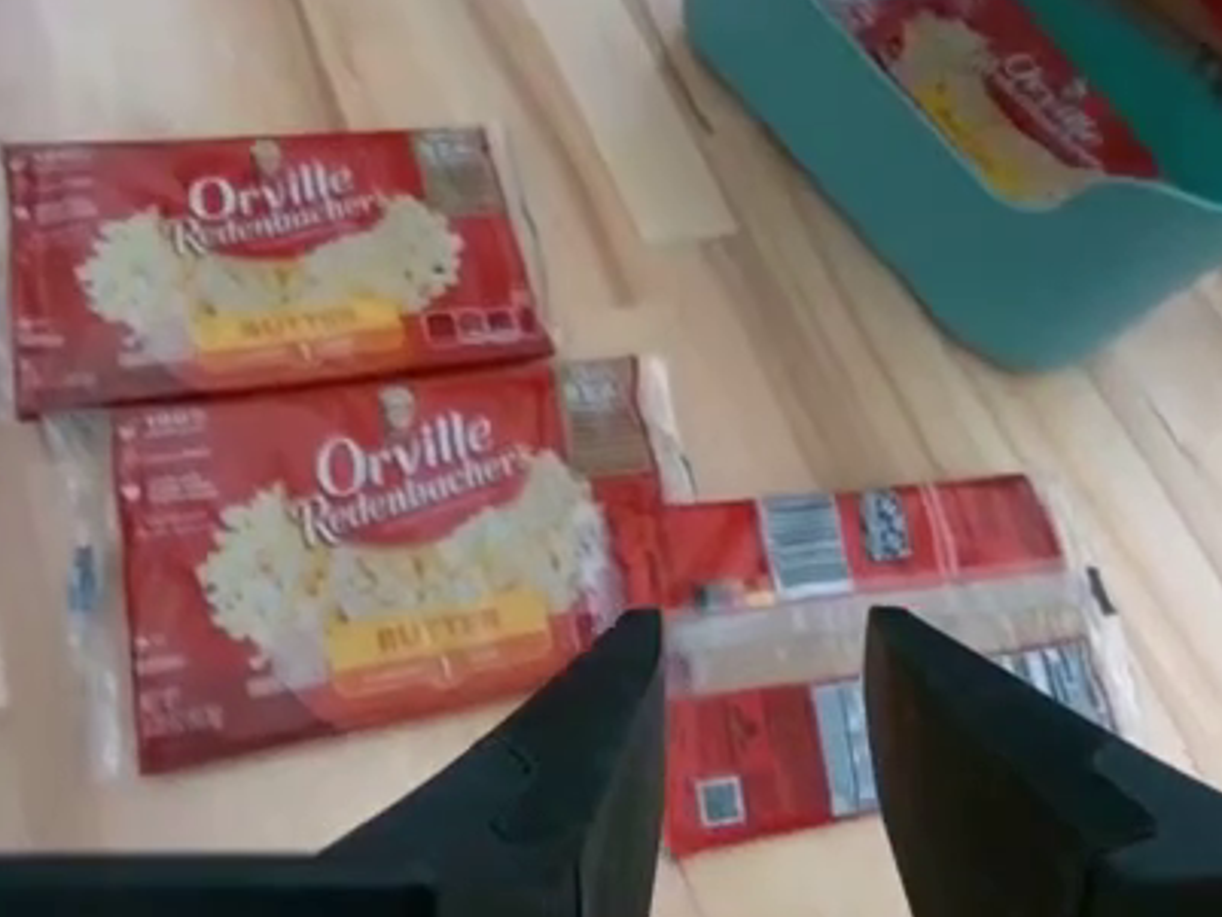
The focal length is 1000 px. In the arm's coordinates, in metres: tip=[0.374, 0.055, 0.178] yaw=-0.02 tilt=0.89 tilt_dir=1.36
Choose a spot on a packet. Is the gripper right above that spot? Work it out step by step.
Packet: pixel (217, 266)
Going straight down, the gripper lands at: (559, 868)
Error right in the picture ≈ -0.124 m
Error up in the picture ≈ 0.175 m
Picture right, in the arm's axes = (cos(yaw), sin(yaw)) = (cos(-0.02), sin(-0.02)) = (1.000, -0.020)
Picture up, in the arm's axes = (-sin(yaw), cos(yaw)) = (0.020, 1.000)
Move = error right × picture right + error up × picture up = -0.124 × (1.000, -0.020) + 0.175 × (0.020, 1.000) = (-0.120, 0.177) m
New position = tip + move = (0.374, 0.055) + (-0.120, 0.177) = (0.254, 0.232) m
Length of the move = √((-0.120)² + 0.177²) = 0.214 m
Lined up (within 0.02 m)? 0.214 ≥ 0.02, so no
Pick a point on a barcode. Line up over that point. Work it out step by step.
Barcode: pixel (799, 516)
Going straight down, the gripper lands at: (559, 868)
Error right in the picture ≈ 0.070 m
Error up in the picture ≈ 0.108 m
Picture right, in the arm's axes = (cos(yaw), sin(yaw)) = (cos(-0.02), sin(-0.02)) = (1.000, -0.020)
Picture up, in the arm's axes = (-sin(yaw), cos(yaw)) = (0.020, 1.000)
Move = error right × picture right + error up × picture up = 0.070 × (1.000, -0.020) + 0.108 × (0.020, 1.000) = (0.072, 0.107) m
New position = tip + move = (0.374, 0.055) + (0.072, 0.107) = (0.446, 0.162) m
Length of the move = √(0.072² + 0.107²) = 0.129 m
Lined up already (within 0.02 m)? 0.129 ≥ 0.02, so no
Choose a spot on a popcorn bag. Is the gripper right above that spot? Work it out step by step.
Popcorn bag: pixel (361, 549)
Going straight down, the gripper lands at: (559, 868)
Error right in the picture ≈ -0.065 m
Error up in the picture ≈ 0.083 m
Picture right, in the arm's axes = (cos(yaw), sin(yaw)) = (cos(-0.02), sin(-0.02)) = (1.000, -0.020)
Picture up, in the arm's axes = (-sin(yaw), cos(yaw)) = (0.020, 1.000)
Move = error right × picture right + error up × picture up = -0.065 × (1.000, -0.020) + 0.083 × (0.020, 1.000) = (-0.063, 0.084) m
New position = tip + move = (0.374, 0.055) + (-0.063, 0.084) = (0.311, 0.139) m
Length of the move = √((-0.063)² + 0.084²) = 0.105 m
Lined up (within 0.02 m)? 0.105 ≥ 0.02, so no
